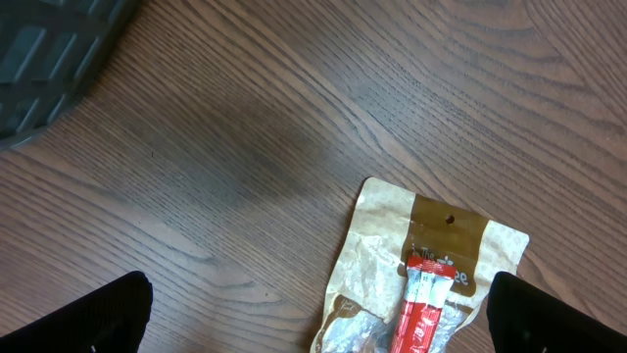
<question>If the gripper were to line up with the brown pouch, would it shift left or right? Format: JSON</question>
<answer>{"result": "right"}</answer>
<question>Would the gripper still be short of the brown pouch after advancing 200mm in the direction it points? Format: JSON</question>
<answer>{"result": false}</answer>
